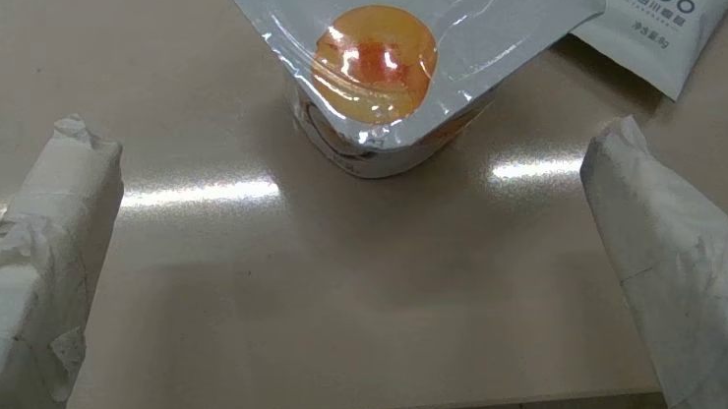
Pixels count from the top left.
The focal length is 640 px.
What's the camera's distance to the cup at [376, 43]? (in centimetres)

~11.4 cm

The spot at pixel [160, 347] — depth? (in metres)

~0.157 m

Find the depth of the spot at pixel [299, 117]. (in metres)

~0.170 m

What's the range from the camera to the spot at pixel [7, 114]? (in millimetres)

~172 mm

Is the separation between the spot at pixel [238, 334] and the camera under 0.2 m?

Yes

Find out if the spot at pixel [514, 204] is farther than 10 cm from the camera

Yes

